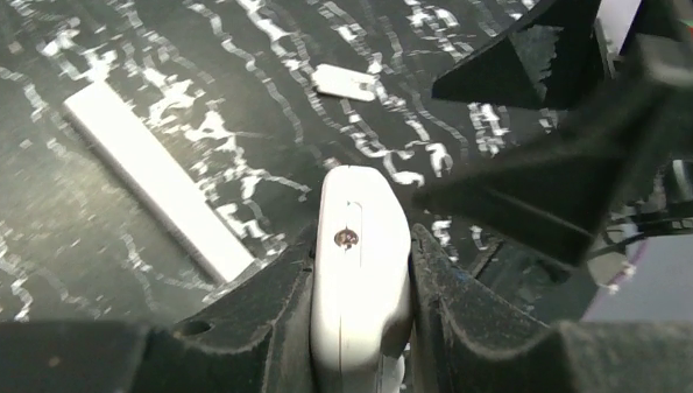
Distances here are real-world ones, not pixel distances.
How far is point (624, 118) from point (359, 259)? 10.8 cm
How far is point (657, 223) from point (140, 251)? 43.9 cm
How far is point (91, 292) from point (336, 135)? 21.2 cm
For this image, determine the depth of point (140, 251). 34.0 cm
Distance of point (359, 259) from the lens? 10.8 cm
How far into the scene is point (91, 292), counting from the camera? 32.3 cm
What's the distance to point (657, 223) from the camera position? 45.3 cm
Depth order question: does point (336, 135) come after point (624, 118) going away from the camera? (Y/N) Y
